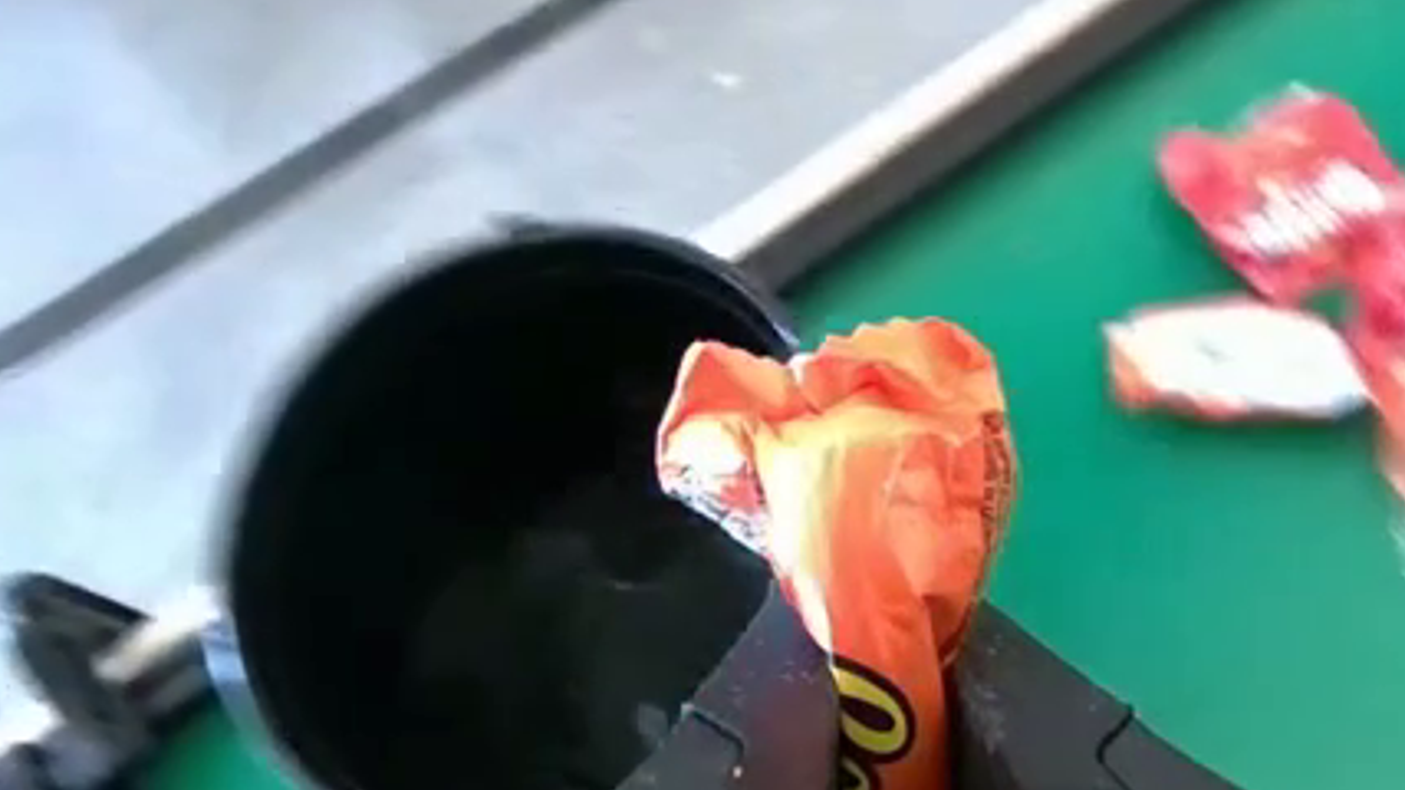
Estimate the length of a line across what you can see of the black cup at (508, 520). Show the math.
Actual span ~ 14.4 cm
Endpoints: (312, 786), (706, 254)
Span in pixels = sqrt((706 - 312)**2 + (786 - 254)**2) = 662 px
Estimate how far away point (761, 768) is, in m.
0.07
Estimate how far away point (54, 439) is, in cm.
141.8
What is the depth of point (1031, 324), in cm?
36.2
